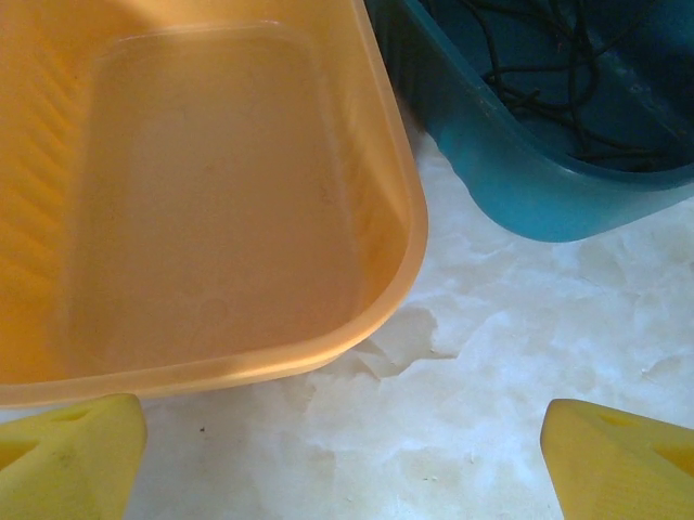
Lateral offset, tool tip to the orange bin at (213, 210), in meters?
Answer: left 0.063
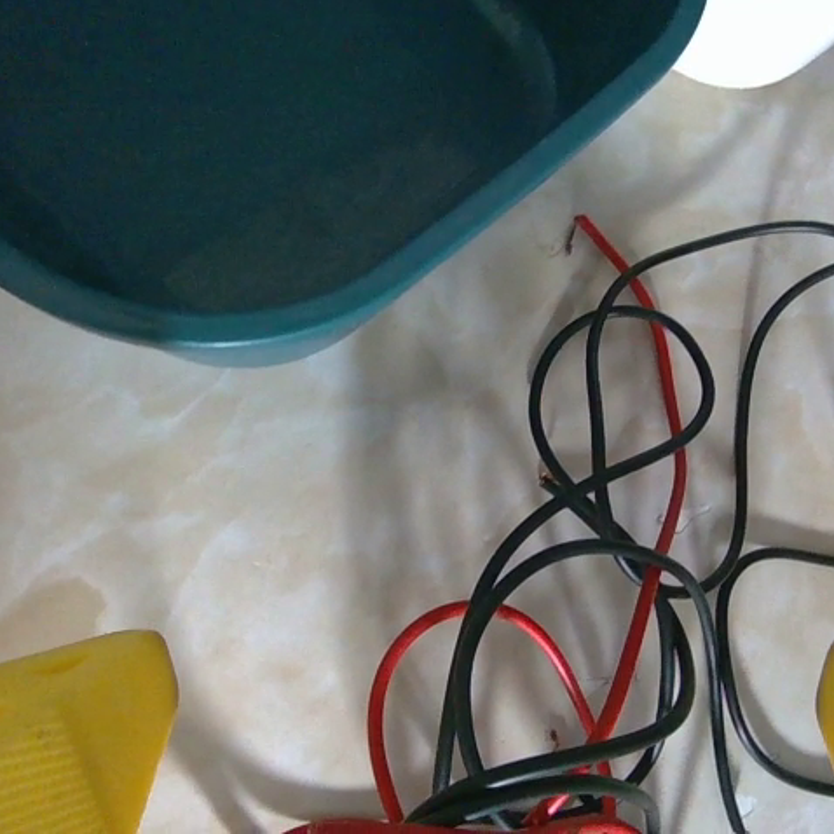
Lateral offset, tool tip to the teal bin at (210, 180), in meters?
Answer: left 0.072
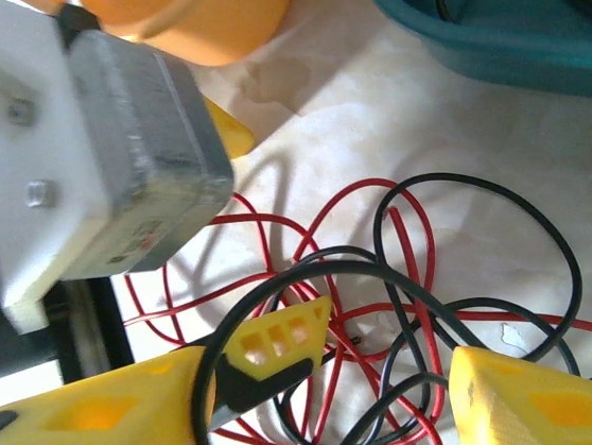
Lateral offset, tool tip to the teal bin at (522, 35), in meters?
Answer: right 0.050
